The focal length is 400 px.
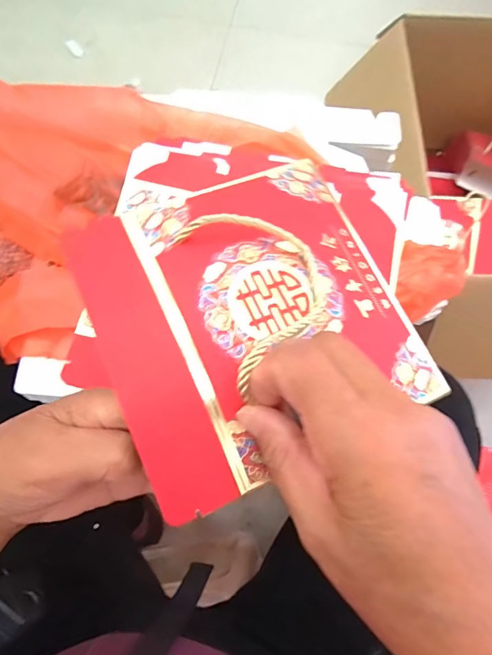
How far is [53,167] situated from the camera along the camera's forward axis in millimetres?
340

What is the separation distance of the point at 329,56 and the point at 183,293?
1205mm

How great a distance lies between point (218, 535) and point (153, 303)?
2.100 feet

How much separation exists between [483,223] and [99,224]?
0.712m

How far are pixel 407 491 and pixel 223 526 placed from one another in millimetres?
680

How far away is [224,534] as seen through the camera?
28.60 inches

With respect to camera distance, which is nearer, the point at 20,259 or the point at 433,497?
the point at 433,497

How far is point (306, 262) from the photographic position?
238 mm

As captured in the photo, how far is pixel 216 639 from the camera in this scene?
350mm

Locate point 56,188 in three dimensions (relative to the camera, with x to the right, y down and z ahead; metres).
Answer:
(-0.160, -0.117, 0.337)

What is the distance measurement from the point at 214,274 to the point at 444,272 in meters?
0.213

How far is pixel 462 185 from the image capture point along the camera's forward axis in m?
0.794

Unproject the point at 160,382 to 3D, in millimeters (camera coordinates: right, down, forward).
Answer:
(-44, 28, 204)

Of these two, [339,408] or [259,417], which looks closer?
[339,408]

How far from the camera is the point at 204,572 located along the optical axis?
43.6 cm

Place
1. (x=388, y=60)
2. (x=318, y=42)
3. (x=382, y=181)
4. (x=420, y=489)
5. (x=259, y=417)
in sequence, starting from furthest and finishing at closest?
(x=318, y=42), (x=388, y=60), (x=382, y=181), (x=259, y=417), (x=420, y=489)

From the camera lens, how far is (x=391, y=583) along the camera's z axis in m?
0.133

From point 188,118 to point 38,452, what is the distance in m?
0.332

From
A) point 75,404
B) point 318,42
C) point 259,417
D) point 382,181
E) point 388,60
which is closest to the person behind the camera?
point 259,417

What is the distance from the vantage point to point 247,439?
20.4 centimetres

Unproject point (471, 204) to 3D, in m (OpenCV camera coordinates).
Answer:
(0.410, -0.224, 0.730)

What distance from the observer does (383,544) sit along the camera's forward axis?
132 mm

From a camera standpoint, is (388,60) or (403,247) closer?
(403,247)
